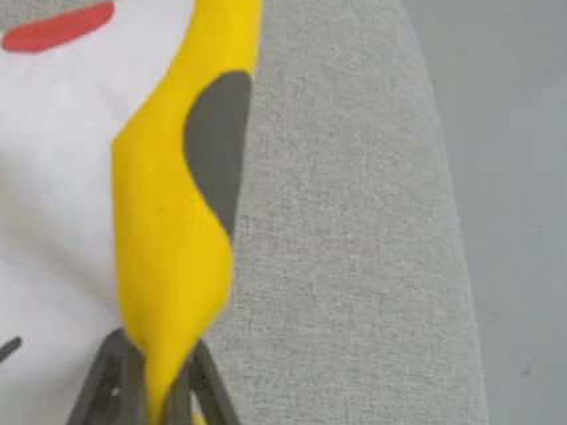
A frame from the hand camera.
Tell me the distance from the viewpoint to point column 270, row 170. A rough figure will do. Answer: Approx. 11 inches
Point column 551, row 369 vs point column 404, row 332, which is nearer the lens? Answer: Point column 404, row 332
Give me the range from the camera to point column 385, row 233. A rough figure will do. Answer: Approx. 12 inches
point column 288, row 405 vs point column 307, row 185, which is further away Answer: Point column 307, row 185
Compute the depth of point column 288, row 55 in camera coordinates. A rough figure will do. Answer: Approx. 13 inches
